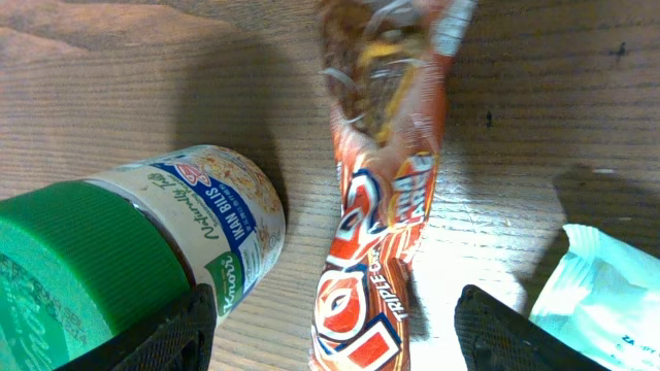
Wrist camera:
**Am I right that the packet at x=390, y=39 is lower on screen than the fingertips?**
No.

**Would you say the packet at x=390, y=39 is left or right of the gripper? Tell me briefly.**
Hmm, right.

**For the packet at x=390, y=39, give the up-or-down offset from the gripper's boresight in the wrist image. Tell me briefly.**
Looks like 0.068 m up.

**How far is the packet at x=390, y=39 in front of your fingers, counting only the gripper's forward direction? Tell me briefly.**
0.033 m forward.

